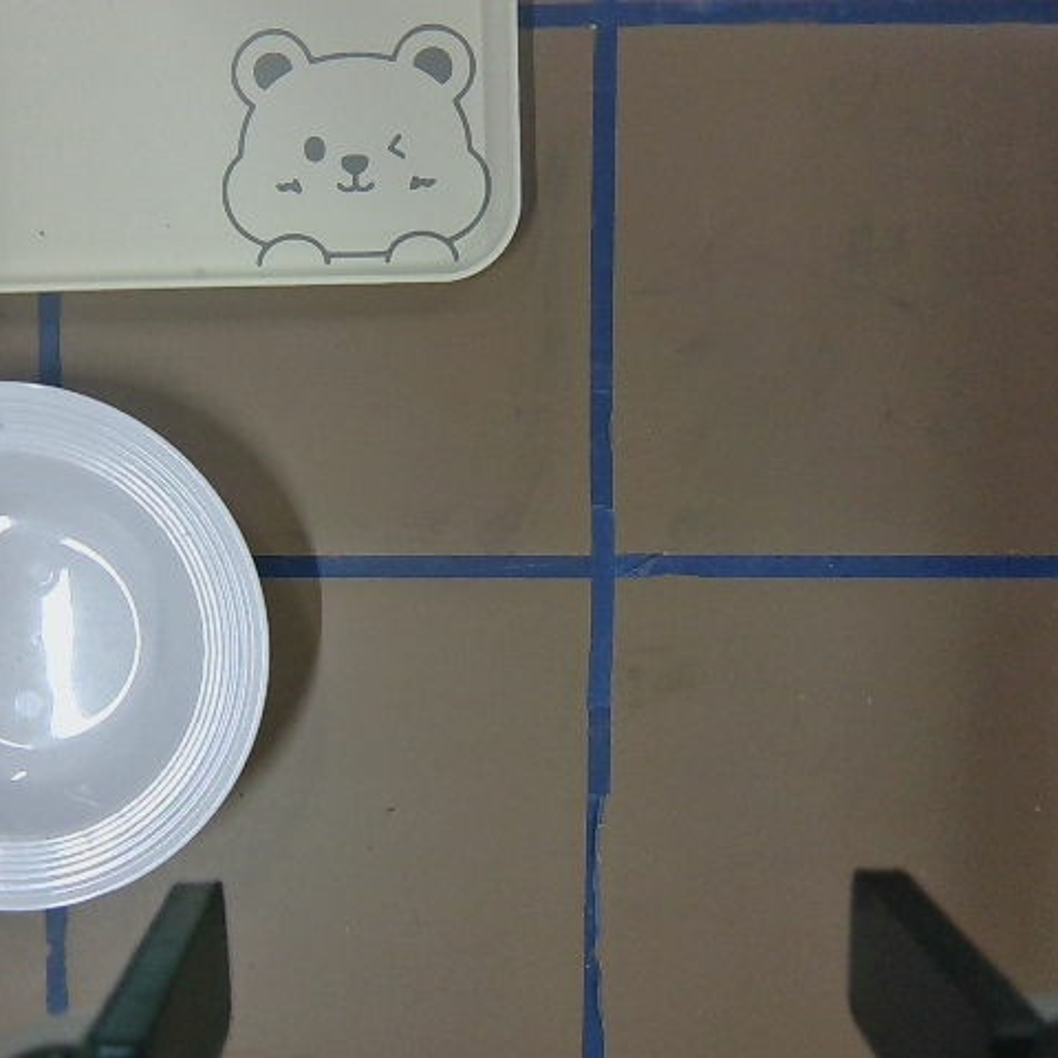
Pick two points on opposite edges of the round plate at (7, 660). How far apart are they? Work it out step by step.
Real size ≈ 22.4 cm
Edge pixels: (7, 384), (7, 909)
Apparent size = 909 − 384 = 525 px
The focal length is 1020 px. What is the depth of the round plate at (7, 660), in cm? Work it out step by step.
Depth = focal length × real size / apparent size = 1020 × 22.4 / 525 = 43.5 cm
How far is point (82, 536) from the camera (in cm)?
44.3
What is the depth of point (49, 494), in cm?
43.5
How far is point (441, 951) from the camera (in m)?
0.460
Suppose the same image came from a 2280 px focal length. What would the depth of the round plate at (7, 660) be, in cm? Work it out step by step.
Depth = focal length × real size / apparent size = 2280 × 22.4 / 525 = 97.3 cm
